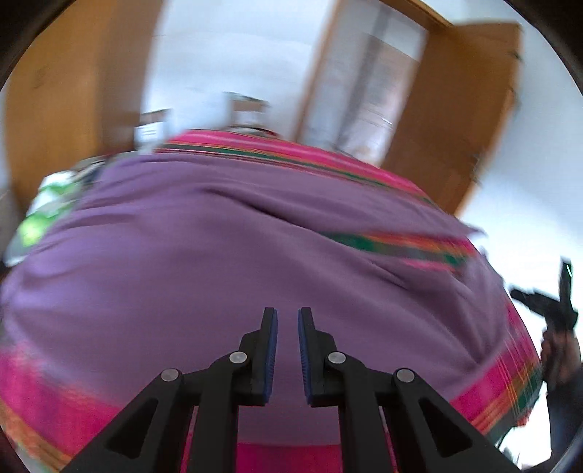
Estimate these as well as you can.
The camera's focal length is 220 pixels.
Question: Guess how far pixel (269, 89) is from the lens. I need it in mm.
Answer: 1025

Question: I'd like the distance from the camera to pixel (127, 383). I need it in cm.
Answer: 9

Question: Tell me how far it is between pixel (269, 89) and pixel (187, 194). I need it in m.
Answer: 1.19

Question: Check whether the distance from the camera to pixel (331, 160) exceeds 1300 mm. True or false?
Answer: false

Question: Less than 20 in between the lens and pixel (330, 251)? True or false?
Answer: true

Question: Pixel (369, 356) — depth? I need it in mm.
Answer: 154

